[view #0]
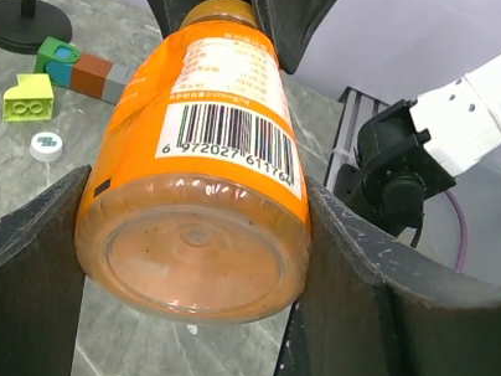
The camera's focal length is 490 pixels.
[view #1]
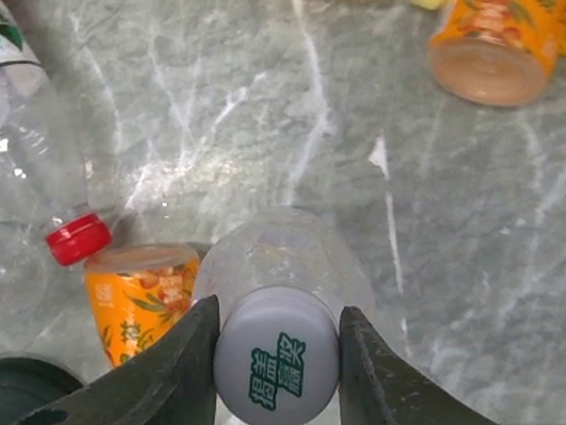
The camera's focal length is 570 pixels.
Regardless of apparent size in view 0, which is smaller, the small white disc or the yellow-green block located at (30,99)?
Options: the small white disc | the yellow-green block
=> the small white disc
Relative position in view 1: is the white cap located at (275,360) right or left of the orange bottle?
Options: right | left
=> left
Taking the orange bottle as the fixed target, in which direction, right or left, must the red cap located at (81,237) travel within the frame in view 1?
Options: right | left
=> right
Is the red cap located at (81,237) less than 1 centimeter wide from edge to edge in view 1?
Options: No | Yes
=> No
